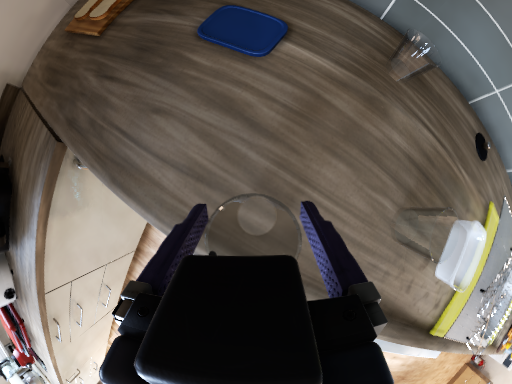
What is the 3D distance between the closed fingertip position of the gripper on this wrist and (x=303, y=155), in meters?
0.131

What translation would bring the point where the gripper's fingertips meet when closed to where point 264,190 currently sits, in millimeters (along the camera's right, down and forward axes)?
(13, -19, 93)

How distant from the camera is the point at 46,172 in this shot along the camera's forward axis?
0.273 m

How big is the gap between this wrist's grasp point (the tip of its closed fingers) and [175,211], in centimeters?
15.0

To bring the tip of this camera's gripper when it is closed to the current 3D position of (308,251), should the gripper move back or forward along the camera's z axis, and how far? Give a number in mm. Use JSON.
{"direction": "forward", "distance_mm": 93}

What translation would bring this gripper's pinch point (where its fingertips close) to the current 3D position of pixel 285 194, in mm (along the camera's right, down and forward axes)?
(42, -13, 93)

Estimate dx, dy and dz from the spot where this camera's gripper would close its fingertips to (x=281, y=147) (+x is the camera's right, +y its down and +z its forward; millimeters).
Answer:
(37, -77, 92)

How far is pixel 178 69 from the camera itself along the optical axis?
0.262 metres

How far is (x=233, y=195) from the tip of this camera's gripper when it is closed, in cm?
9.9

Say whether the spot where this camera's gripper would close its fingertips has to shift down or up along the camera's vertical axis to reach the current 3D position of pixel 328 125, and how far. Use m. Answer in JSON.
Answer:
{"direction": "up", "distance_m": 0.112}

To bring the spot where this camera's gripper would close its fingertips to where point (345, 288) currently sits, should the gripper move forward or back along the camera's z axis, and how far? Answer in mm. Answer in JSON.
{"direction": "back", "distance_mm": 97}

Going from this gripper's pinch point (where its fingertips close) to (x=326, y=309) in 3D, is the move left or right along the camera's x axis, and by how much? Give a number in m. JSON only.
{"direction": "right", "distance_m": 0.025}

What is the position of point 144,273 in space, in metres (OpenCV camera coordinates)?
(-0.055, 0.040, 0.081)

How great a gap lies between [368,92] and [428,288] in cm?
39.7

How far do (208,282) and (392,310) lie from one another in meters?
0.400

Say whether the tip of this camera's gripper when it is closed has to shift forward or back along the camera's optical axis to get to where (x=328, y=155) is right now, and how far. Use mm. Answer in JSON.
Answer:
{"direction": "forward", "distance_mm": 90}

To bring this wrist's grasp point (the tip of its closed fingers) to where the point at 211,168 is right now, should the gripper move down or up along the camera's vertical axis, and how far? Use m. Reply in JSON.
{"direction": "up", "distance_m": 0.049}

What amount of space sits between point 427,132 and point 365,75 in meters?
0.158

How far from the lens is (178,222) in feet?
0.869

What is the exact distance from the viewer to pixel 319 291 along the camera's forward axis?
261 millimetres
